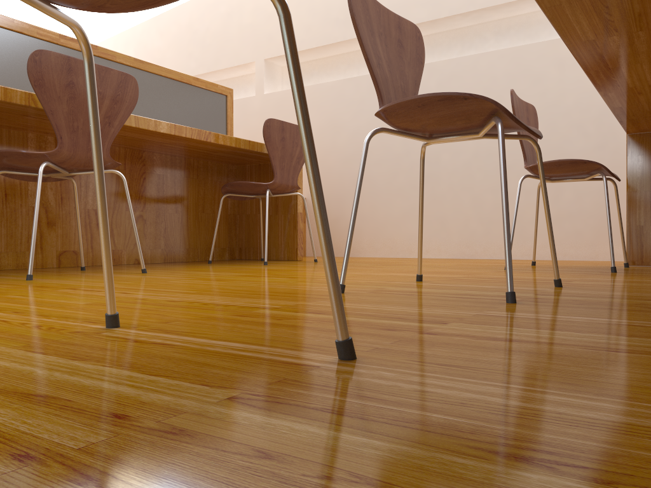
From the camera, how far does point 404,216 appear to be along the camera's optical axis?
11.8ft

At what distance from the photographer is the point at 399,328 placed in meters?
0.72

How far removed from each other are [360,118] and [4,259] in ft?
7.61

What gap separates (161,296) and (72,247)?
5.04 feet

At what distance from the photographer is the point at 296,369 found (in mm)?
494

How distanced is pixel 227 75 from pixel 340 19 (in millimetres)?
1216

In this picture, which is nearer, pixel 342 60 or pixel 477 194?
pixel 477 194

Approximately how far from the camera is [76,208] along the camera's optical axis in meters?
2.12

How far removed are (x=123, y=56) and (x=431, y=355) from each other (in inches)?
104

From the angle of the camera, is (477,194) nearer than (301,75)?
No

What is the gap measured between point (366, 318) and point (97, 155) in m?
0.42

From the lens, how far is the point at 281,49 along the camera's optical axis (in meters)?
4.11

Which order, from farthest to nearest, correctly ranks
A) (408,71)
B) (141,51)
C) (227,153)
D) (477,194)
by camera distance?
(141,51)
(477,194)
(227,153)
(408,71)

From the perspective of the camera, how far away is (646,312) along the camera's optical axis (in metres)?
0.87

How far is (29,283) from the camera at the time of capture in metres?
1.53

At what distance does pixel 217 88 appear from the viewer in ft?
10.7

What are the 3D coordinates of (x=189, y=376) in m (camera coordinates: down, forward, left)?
(0.11, 0.47, 0.11)

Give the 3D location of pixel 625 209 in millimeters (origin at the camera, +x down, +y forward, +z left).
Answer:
(-178, 2894, -1539)

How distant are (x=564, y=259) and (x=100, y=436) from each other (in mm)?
3081

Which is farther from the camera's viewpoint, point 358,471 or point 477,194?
point 477,194

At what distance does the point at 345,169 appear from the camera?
3.82 metres

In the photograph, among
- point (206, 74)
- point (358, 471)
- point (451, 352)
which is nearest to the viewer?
point (358, 471)

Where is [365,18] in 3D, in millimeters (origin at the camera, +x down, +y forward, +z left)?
(-508, 1266, -91)
